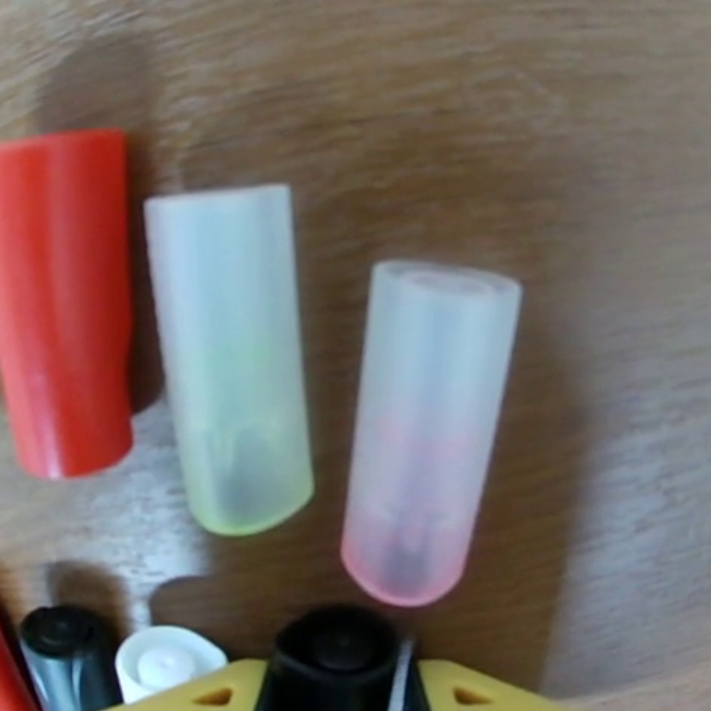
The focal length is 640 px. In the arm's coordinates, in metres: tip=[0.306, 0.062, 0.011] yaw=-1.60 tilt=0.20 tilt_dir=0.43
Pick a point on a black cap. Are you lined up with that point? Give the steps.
Black cap: at (332, 672)
Where the gripper would land: (374, 671)
Error right in the image ≈ -0.004 m
Error up in the image ≈ 0.010 m
Image right, in the arm's axes = (cos(yaw), sin(yaw)) = (cos(-1.60), sin(-1.60)) = (-0.029, -1.000)
Image up, in the arm's axes = (-sin(yaw), cos(yaw)) = (1.000, -0.029)
Move = error right · image right + error up · image up = -0.004 · (-0.029, -1.000) + 0.010 · (1.000, -0.029) = (0.010, 0.004) m
New position = tip + move = (0.306, 0.062) + (0.010, 0.004) = (0.316, 0.066) m
Length of the move = √(0.010² + 0.004²) = 0.011 m
Lined up (within 0.02 m)? 0.011 < 0.02, so yes
